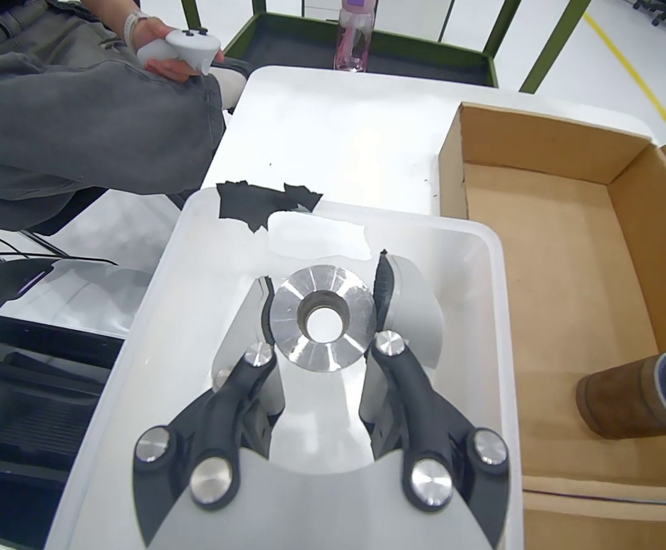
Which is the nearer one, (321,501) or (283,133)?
(321,501)

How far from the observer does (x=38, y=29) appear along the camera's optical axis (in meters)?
0.417

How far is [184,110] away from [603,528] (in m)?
0.618

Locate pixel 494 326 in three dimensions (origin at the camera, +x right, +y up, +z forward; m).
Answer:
(0.086, -0.027, 0.153)

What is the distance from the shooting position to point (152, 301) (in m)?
0.156

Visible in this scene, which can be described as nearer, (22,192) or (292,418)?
(292,418)

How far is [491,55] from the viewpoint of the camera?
746 millimetres

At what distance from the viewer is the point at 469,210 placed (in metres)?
0.307

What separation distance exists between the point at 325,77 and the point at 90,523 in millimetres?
502

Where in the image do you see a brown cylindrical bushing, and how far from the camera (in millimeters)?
(645, 396), 166 millimeters

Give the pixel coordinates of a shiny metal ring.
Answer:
(323,324)

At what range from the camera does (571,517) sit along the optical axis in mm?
187

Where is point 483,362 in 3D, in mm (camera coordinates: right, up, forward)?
(82, -48, 157)

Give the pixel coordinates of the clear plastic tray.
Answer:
(161, 311)

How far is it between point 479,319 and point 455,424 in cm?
11.0

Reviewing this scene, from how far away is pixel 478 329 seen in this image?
17.0 cm

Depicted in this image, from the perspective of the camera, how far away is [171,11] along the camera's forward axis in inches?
68.41

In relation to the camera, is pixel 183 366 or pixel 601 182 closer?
pixel 183 366

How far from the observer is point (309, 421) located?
218 millimetres

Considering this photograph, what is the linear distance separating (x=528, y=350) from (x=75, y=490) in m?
0.304
